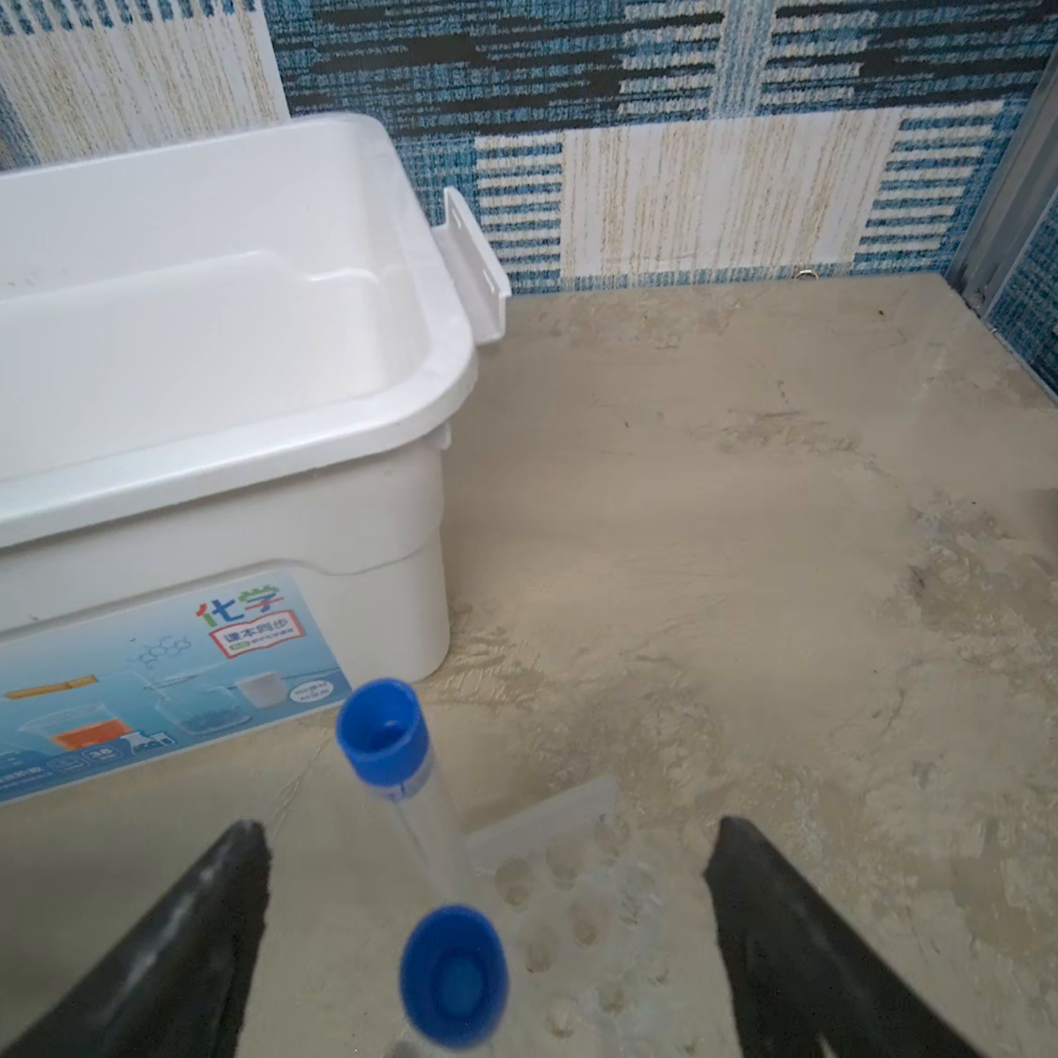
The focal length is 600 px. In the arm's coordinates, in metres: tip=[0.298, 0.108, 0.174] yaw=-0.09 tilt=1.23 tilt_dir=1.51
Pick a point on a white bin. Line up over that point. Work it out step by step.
White bin: at (50, 416)
Where the gripper would land: (523, 1007)
Error right in the picture ~ -0.259 m
Error up in the picture ~ 0.251 m
Picture right, in the arm's axes = (cos(yaw), sin(yaw)) = (cos(-0.09), sin(-0.09)) = (0.996, -0.090)
Picture up, in the arm's axes = (-sin(yaw), cos(yaw)) = (0.090, 0.996)
Move = error right * picture right + error up * picture up = -0.259 * (0.996, -0.090) + 0.251 * (0.090, 0.996) = (-0.235, 0.273) m
New position = tip + move = (0.298, 0.108) + (-0.235, 0.273) = (0.063, 0.381) m
Length of the move = sqrt((-0.235)**2 + 0.273**2) = 0.360 m
Already lined up (within 0.02 m)? 0.360 >= 0.02, so no
